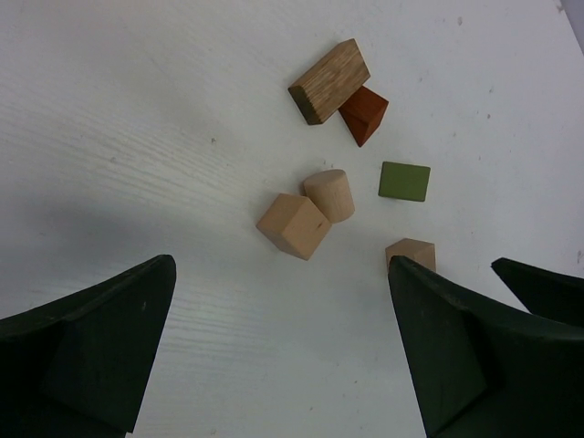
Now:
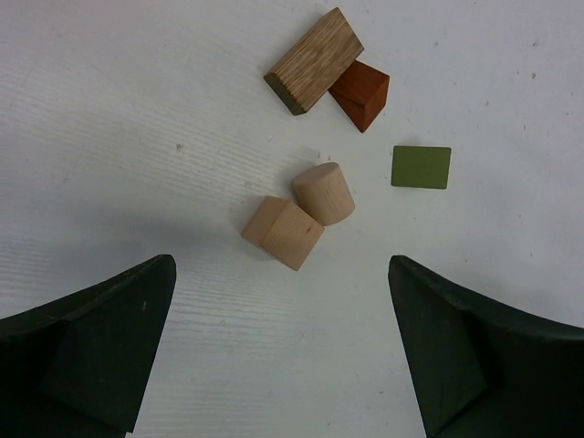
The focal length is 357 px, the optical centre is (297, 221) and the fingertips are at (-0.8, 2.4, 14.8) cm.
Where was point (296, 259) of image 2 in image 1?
[308, 250]
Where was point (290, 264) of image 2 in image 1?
[302, 253]
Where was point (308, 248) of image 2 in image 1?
[318, 241]
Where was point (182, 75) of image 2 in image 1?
[222, 77]
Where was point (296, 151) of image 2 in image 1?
[306, 157]
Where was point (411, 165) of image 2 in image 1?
[396, 179]
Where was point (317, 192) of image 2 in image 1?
[326, 194]
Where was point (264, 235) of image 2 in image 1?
[284, 226]
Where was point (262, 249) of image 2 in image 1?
[274, 241]
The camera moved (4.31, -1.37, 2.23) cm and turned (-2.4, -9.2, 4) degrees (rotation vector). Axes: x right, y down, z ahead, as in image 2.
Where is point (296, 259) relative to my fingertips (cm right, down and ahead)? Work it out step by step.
Same point in image 1: (308, 250)
Lens distortion: small
With the camera's turn undone = (308, 250) rotated by (2.4, 9.2, -4) degrees = (368, 232)
Disparity in x = 368 - 296 = 72 px
Pixels from centre = 368 - 297 = 71 px
Depth = (focal length * move right - pixels from centre * move ahead) / disparity = (357 * 4.31 - 71 * 2.23) / 72 = (1538.67 - 158.33) / 72 = 1380.34 / 72 = 19.2 cm
Right of the camera = (x - centre x) * depth / focal length = (296 - 297) * 19.2 / 357 = -0.1 cm
Down from the camera = (y - centre y) * depth / focal length = (259 - 221) * 19.2 / 357 = 2.0 cm
From the fingertips = (right, down, depth) - fingertips = (-0.1, 2.0, 19.2) - (-0.8, 2.4, 14.8) = (0.7, -0.4, 4.4) cm
Between the fingers? no
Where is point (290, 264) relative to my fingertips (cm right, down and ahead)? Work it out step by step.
Same point in image 1: (302, 253)
Lens distortion: small
With the camera's turn undone = (302, 253) rotated by (2.4, 9.2, -4) degrees = (362, 236)
Disparity in x = 362 - 290 = 72 px
Pixels from centre = 362 - 297 = 65 px
Depth = (focal length * move right - pixels from centre * move ahead) / disparity = (357 * 4.31 - 65 * 2.23) / 72 = (1538.67 - 144.95) / 72 = 1393.72 / 72 = 19.4 cm
Right of the camera = (x - centre x) * depth / focal length = (290 - 297) * 19.4 / 357 = -0.4 cm
Down from the camera = (y - centre y) * depth / focal length = (264 - 221) * 19.4 / 357 = 2.3 cm
From the fingertips = (right, down, depth) - fingertips = (-0.4, 2.3, 19.4) - (-0.8, 2.4, 14.8) = (0.4, -0.1, 4.6) cm
Between the fingers? no
